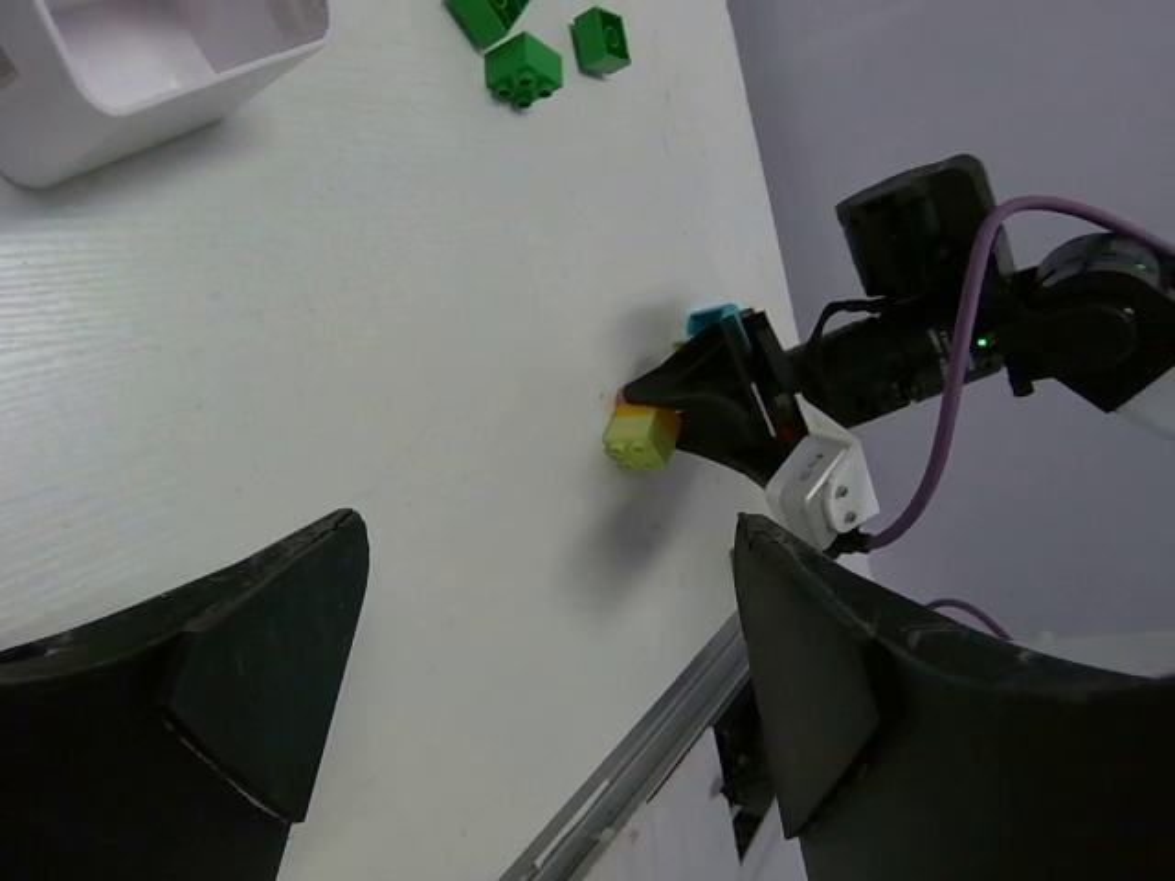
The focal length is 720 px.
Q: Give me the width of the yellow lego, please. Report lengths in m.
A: approximately 0.044 m
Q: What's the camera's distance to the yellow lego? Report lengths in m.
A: approximately 0.448 m
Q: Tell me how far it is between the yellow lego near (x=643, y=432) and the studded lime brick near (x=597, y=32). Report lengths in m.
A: approximately 0.261 m
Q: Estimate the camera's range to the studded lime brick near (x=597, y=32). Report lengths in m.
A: approximately 0.462 m
